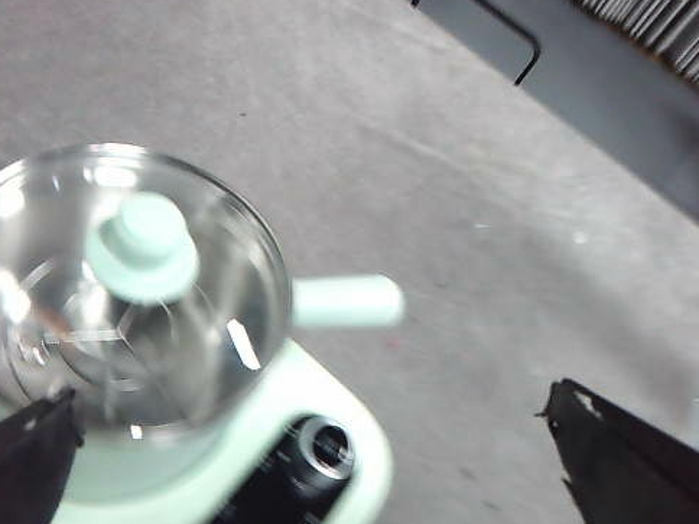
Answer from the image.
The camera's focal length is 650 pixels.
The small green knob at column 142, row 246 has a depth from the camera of 27.4 centimeters.
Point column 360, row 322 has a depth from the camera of 39.1 centimeters.
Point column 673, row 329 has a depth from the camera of 68.5 centimeters.
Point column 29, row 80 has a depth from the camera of 53.5 centimeters.
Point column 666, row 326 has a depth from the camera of 68.4 centimeters.
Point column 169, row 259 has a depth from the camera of 28.6 centimeters.
